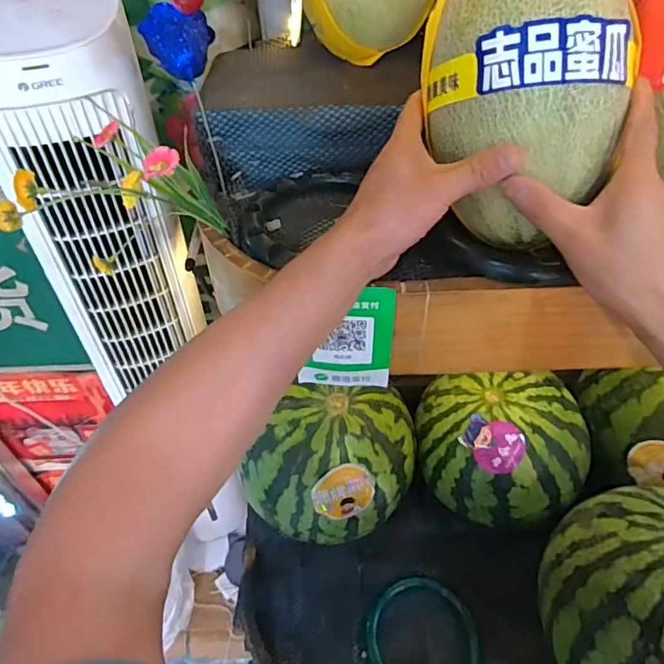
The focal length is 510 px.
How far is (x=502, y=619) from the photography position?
68.3cm

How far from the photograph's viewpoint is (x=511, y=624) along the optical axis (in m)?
0.677

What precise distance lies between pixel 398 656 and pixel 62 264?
61.4 cm

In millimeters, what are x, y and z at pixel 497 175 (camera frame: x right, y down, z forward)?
(110, -104, 330)

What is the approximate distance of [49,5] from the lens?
0.418 metres

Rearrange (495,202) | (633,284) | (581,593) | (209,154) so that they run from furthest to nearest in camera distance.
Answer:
1. (581,593)
2. (209,154)
3. (495,202)
4. (633,284)

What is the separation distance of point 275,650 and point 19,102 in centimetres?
67.3

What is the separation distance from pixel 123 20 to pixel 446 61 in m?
0.297

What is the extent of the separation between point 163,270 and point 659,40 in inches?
20.09

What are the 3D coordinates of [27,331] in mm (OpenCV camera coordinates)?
(-603, -2, 996)

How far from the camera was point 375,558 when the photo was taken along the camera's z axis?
28.94 inches

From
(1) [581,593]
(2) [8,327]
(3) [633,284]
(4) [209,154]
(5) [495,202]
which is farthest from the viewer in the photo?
(2) [8,327]

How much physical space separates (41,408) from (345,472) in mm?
873

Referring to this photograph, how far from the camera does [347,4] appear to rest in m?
0.468

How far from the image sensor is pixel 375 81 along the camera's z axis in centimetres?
48.6

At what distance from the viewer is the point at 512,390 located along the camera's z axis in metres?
0.605

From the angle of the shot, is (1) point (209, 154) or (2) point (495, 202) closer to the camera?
(2) point (495, 202)

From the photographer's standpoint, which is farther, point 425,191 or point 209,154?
point 209,154

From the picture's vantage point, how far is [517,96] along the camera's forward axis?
0.321 metres

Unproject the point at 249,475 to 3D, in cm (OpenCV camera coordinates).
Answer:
(-9.6, 16.6, 60.0)

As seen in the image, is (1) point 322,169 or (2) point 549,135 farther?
(1) point 322,169

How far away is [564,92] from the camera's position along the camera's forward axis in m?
0.316

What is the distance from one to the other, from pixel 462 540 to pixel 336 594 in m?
0.188
